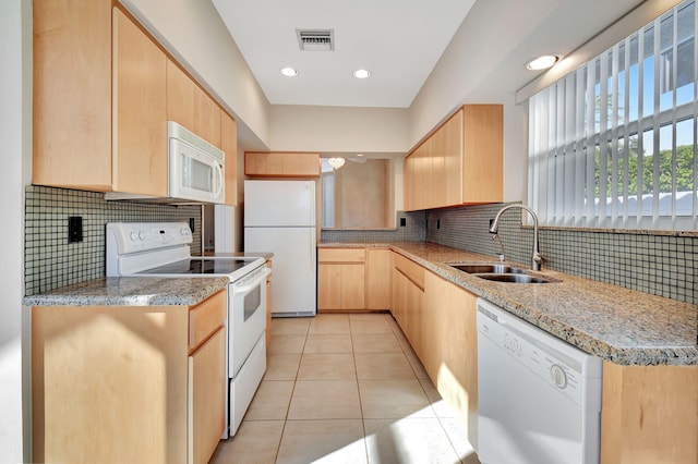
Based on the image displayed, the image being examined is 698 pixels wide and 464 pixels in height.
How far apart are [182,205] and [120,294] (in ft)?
4.32

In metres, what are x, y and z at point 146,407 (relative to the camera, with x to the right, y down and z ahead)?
(-0.76, 0.66, 1.18)

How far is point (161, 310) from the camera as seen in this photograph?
1198 millimetres

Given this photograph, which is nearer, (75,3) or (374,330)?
(75,3)

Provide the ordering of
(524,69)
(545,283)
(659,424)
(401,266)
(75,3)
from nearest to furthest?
(659,424), (75,3), (545,283), (524,69), (401,266)

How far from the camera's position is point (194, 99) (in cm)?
182

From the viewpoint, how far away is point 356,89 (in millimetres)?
3242

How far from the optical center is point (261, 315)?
2.25m

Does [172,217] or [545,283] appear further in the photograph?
[172,217]

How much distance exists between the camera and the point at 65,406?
1.17 metres

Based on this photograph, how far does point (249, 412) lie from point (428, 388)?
1188 mm

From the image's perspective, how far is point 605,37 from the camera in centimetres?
135

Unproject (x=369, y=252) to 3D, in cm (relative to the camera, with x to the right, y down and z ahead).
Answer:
(25, 25, 381)

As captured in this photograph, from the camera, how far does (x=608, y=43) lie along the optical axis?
1.35 m

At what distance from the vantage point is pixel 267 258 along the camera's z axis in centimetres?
262

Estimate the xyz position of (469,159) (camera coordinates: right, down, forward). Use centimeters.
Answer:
(90, -54, 233)

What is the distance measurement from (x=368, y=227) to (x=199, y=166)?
2809mm

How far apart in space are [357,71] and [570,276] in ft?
7.65

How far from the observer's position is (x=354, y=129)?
376cm

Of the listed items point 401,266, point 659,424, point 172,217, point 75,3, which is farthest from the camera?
point 401,266

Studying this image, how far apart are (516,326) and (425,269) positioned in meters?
1.22

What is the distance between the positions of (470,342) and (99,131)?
184 cm

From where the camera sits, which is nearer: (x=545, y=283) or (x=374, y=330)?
(x=545, y=283)
